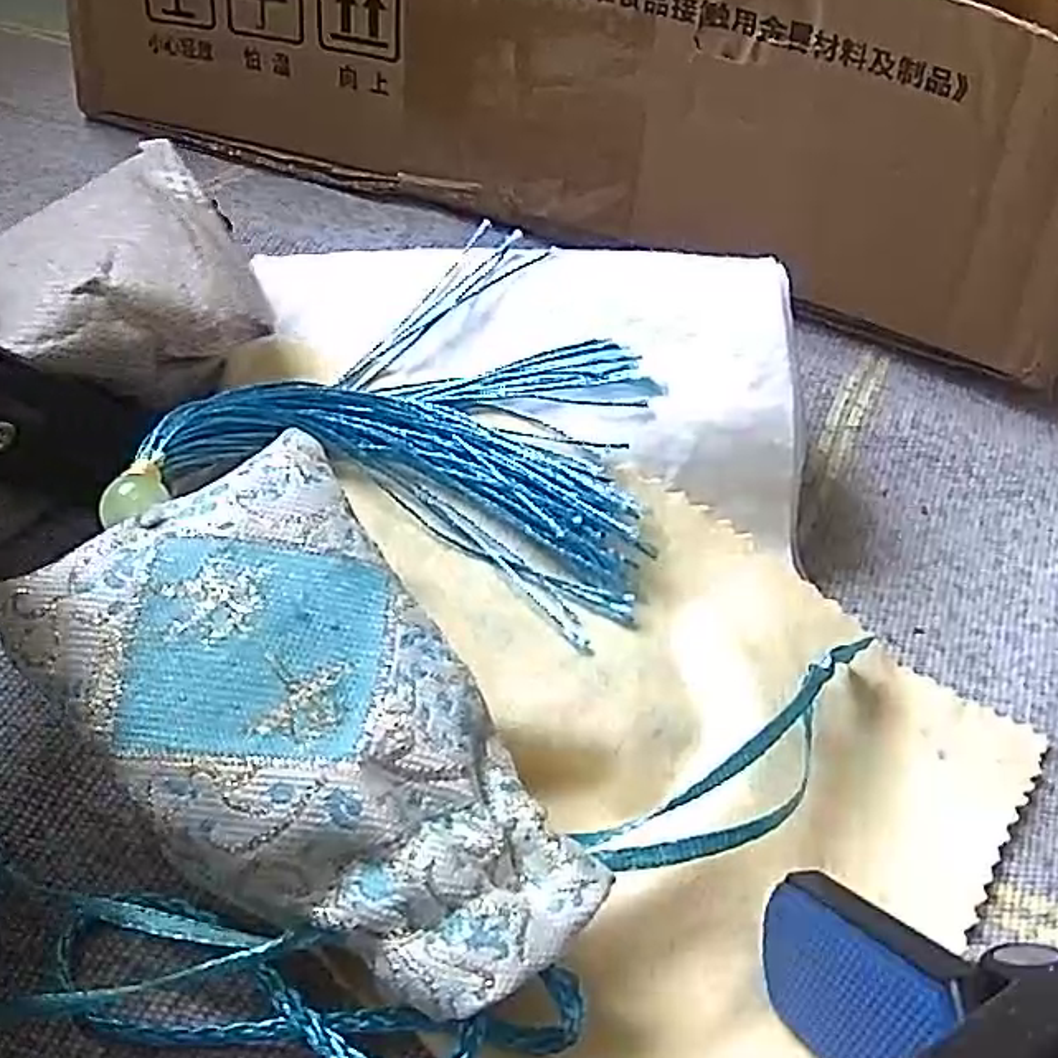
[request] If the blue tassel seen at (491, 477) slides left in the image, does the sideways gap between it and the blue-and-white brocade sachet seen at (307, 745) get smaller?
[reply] yes
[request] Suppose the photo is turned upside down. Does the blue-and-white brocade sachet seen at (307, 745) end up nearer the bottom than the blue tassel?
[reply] no
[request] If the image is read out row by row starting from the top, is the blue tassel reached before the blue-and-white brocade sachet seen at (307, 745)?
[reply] yes
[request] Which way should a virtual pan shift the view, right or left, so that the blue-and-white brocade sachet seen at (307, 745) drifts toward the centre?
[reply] left
